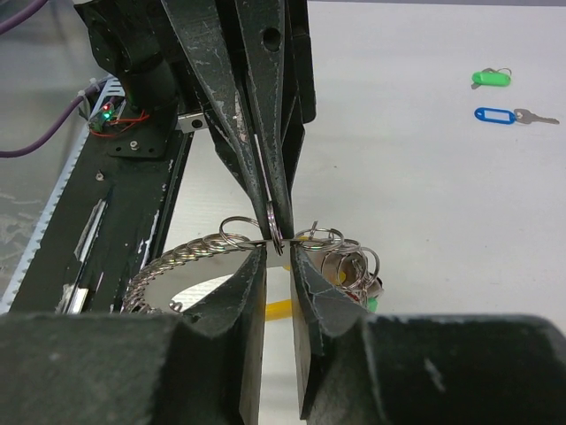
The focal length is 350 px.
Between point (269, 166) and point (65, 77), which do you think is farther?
point (65, 77)

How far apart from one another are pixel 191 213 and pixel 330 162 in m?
0.167

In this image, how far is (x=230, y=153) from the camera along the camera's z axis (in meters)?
0.181

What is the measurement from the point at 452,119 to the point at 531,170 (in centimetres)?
10.6

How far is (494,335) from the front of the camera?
0.107ft

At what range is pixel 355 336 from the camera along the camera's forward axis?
0.039 meters

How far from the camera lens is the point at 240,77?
140 mm

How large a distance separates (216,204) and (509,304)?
303mm

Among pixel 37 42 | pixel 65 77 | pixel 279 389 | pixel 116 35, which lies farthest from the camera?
pixel 37 42

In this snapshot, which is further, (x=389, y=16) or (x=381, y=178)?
(x=389, y=16)

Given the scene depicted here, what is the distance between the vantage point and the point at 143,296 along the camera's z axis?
16.8 centimetres

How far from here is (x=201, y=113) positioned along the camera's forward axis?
19.0 centimetres

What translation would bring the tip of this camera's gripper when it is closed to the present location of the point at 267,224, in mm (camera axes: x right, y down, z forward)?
(-5, -12, -6)

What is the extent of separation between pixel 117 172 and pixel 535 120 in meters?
0.512

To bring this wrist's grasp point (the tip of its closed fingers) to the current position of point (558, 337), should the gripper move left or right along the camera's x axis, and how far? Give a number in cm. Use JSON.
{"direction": "right", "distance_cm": 2.8}

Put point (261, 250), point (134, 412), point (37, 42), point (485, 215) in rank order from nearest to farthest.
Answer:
point (134, 412), point (261, 250), point (485, 215), point (37, 42)

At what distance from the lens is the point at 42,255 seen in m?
0.344

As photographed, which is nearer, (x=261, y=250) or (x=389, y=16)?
(x=261, y=250)

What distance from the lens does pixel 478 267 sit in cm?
33.3

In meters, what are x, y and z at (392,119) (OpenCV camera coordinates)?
(0.138, -0.119, 0.433)

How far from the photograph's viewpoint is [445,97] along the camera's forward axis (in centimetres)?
45.1

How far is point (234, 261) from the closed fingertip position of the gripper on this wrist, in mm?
21

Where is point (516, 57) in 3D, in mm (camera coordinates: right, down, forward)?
(333, -222, 488)

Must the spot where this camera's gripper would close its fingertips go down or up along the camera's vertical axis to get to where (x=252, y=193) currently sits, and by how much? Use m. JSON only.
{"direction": "up", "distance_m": 0.025}

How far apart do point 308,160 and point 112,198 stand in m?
0.223

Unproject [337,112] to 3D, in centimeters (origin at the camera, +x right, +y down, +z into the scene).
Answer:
(7.0, -12.8, 44.0)

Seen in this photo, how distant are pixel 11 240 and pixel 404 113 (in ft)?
1.549
